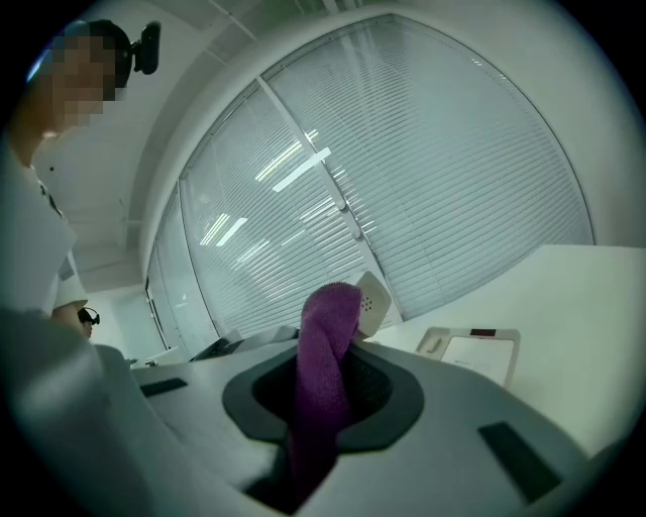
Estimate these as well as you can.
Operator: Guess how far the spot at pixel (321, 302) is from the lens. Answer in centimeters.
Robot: 9.0 cm.
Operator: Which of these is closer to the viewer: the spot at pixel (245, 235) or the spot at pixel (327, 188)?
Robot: The spot at pixel (327, 188).
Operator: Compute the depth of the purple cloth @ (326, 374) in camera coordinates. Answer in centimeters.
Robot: 6.4 cm.
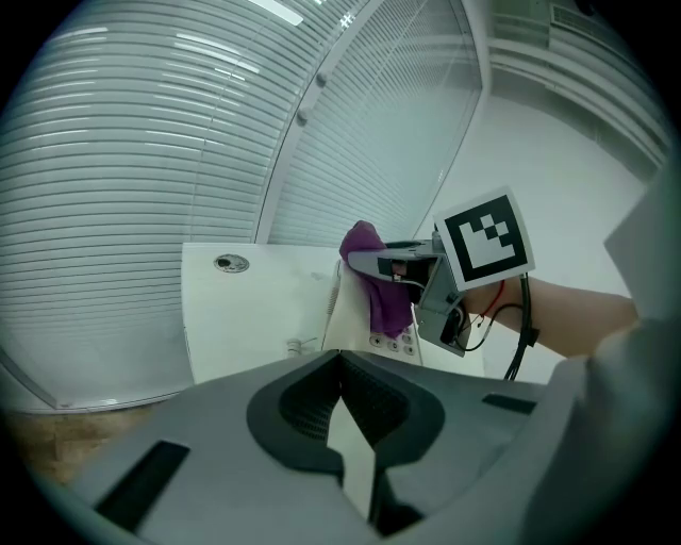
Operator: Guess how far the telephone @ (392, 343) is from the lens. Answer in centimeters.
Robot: 22.0 cm.
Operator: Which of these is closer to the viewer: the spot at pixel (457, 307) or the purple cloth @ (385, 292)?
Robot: The spot at pixel (457, 307).
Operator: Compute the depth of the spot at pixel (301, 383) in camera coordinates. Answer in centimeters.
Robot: 6.6 cm.
